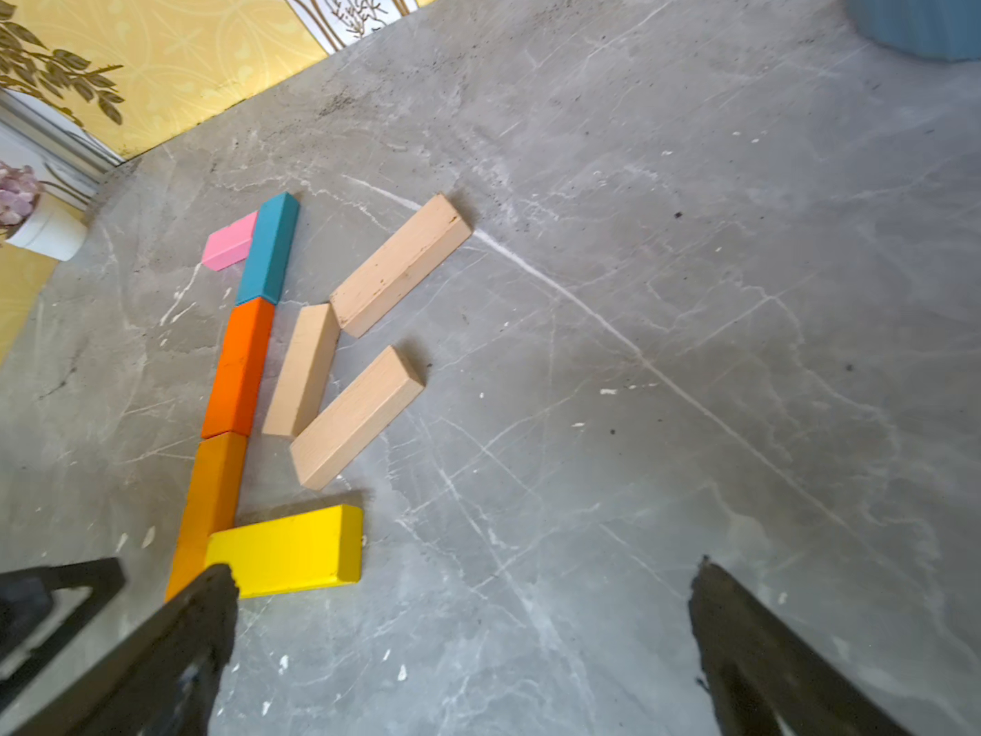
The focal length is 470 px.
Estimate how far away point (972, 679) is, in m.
0.117
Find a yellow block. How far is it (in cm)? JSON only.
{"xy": [297, 553], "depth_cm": 21.5}
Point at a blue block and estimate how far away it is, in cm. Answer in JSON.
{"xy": [274, 228], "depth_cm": 35.2}
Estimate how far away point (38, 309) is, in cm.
59.8
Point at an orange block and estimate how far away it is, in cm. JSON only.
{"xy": [233, 401], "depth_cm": 29.2}
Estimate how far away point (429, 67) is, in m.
0.377
